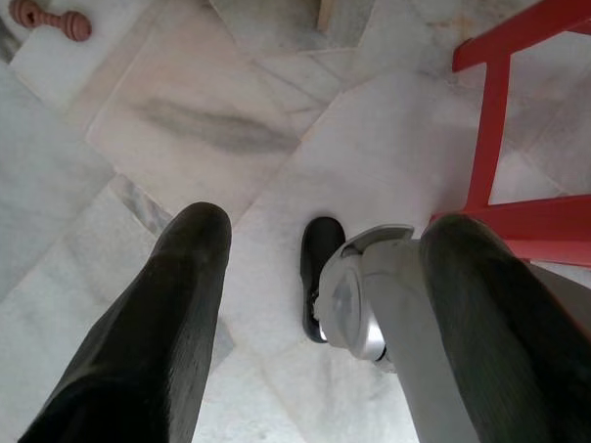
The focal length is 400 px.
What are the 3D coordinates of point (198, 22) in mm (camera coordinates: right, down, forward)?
(-152, -311, 626)

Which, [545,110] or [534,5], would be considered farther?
[545,110]

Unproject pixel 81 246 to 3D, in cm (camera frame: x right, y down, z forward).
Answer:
(-34.0, 4.1, 63.9)

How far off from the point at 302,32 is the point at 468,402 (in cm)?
65.0

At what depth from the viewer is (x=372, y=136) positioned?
25.39 inches

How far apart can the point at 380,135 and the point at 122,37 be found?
43.2 cm

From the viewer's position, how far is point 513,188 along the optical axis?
2.158ft

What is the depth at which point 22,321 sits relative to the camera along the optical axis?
2.107ft

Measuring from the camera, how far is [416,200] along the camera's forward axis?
0.651 m

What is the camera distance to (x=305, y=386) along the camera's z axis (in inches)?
25.77

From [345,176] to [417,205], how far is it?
0.415 feet

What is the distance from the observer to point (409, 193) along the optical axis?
0.650m

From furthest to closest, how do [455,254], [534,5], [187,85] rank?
[187,85] > [534,5] > [455,254]

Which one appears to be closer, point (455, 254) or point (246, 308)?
point (455, 254)

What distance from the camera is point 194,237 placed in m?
0.085

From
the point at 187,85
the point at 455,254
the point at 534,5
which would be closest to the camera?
the point at 455,254

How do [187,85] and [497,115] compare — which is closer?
[497,115]

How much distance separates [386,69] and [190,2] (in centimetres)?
32.6

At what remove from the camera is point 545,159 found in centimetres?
65.9

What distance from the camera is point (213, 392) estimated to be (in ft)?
2.128

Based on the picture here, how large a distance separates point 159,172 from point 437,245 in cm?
60.2

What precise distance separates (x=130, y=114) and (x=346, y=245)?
1.496 ft

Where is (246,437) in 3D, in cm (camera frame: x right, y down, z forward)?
(-8.0, 35.3, 65.5)
